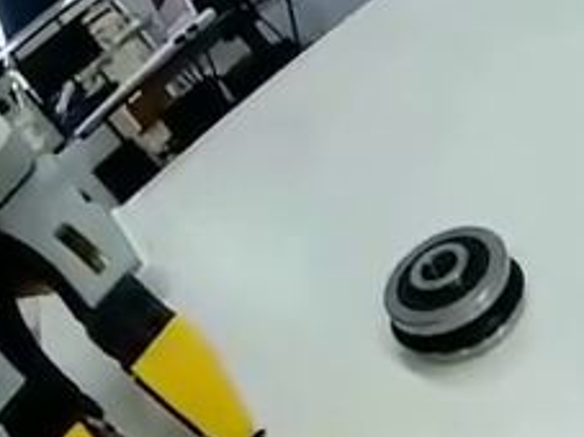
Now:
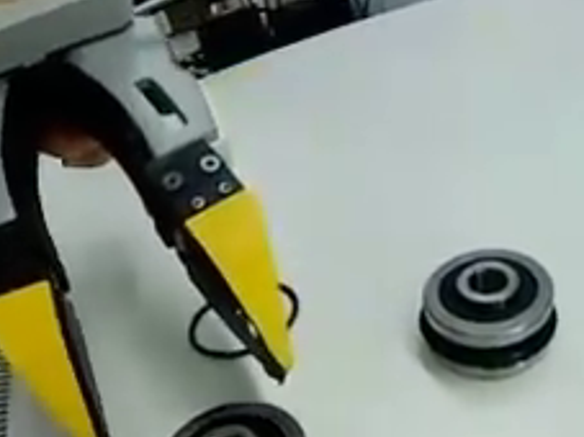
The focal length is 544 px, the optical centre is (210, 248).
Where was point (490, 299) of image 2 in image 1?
[445, 281]
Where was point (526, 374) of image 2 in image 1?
[507, 338]
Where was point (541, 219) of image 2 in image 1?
[490, 185]
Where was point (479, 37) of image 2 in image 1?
[402, 33]
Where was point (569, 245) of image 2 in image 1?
[522, 198]
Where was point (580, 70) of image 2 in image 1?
[499, 26]
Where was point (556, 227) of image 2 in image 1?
[506, 186]
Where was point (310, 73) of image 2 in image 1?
[259, 127]
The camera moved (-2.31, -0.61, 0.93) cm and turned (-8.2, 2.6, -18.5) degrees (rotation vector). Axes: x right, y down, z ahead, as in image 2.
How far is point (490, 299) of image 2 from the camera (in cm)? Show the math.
In image 1: (445, 281)
Lens distortion: too large to triangulate
Depth ≈ 14.1 cm
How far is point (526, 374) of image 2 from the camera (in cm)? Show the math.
In image 1: (507, 338)
Lens distortion: too large to triangulate
Depth ≈ 13.7 cm
